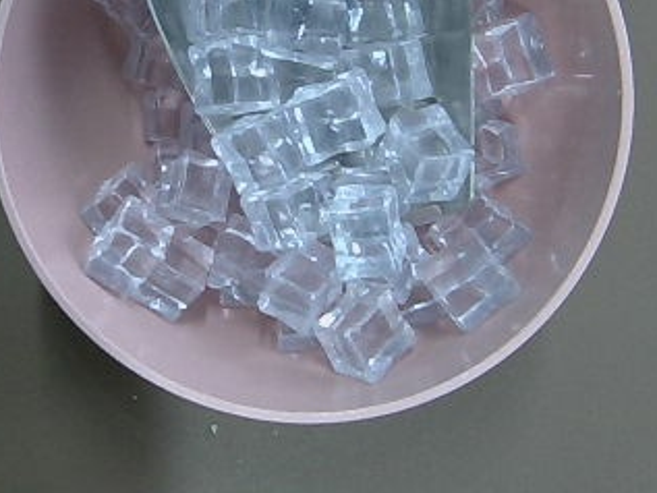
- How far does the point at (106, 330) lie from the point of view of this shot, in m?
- 0.301 m
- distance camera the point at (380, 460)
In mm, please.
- 407 mm
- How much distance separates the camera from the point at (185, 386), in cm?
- 30.2 cm
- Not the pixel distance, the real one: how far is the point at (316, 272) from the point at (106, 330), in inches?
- 2.7 in
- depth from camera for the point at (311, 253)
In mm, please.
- 314 mm
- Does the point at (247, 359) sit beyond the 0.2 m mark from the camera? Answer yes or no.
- yes
